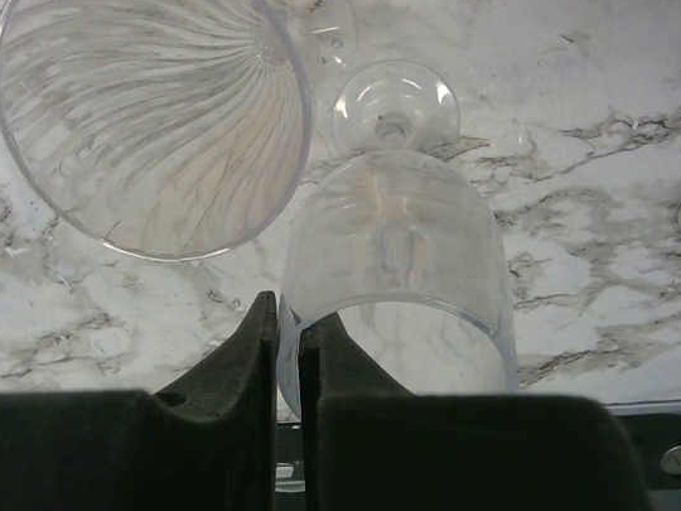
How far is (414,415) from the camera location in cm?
3.4

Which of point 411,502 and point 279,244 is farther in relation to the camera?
point 279,244

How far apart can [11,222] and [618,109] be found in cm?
38.1

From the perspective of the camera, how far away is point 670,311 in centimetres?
33.0

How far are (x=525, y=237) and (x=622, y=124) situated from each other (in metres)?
0.08

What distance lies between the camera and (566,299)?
1.081 feet

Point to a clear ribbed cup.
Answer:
(151, 93)

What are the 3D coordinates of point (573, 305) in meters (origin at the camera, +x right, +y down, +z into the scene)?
(0.152, 0.033, 0.331)

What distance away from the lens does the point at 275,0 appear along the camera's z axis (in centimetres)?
25.2

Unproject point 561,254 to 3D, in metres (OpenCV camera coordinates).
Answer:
(0.138, -0.001, 0.314)

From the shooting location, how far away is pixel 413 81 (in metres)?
0.27

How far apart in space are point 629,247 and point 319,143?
7.87 inches

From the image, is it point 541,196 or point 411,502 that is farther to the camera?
point 541,196

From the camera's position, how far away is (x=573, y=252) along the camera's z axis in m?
0.31

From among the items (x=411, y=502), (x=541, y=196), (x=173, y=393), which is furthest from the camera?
(x=541, y=196)

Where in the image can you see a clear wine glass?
(397, 264)

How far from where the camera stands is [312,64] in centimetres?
26.6

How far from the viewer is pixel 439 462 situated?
3.3cm

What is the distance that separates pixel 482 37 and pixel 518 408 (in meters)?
0.26
